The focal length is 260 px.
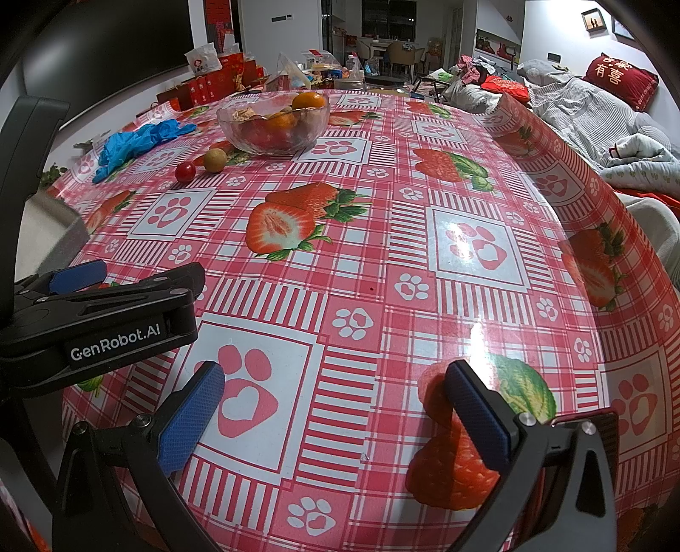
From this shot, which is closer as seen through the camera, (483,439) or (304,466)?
(483,439)

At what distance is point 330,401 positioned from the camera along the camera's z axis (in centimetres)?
10.5

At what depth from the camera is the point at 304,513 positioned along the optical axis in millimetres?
75

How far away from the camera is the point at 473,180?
8.43 inches

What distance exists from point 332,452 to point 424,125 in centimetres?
39.8

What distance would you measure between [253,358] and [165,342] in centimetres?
4.6

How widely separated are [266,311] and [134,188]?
0.27 m

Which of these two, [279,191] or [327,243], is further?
[279,191]

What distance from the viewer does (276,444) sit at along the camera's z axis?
0.09 m

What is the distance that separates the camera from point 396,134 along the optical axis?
279mm

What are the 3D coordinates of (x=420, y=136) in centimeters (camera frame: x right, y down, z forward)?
(11.1, -19.6, 27.8)

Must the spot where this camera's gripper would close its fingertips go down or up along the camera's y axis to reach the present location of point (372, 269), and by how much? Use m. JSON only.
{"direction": "up", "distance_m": 0.048}

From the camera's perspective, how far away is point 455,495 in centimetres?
7.5

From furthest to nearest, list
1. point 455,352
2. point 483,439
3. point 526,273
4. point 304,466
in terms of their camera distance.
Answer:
point 526,273, point 455,352, point 304,466, point 483,439

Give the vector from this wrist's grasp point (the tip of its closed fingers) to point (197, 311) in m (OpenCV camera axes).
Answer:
(-0.077, -0.025, 0.004)

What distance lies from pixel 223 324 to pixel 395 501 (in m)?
0.12

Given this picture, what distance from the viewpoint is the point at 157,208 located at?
200 mm

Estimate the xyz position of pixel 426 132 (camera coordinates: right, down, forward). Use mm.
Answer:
(126, -213, 290)

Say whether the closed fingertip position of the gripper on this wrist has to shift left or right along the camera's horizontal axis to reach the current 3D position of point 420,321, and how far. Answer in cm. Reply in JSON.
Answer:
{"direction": "right", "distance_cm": 4.3}

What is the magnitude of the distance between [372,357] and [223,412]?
2.88 inches

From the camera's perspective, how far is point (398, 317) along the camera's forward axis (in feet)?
0.42

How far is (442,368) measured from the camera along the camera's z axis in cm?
11.2

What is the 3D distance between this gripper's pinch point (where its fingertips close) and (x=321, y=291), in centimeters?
3.8

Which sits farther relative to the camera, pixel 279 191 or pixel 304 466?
pixel 279 191

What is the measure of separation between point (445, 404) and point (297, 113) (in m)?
0.25

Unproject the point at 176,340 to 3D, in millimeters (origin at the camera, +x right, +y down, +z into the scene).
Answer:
(-57, 18, 82)

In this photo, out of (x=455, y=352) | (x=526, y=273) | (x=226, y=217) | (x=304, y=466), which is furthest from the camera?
(x=226, y=217)
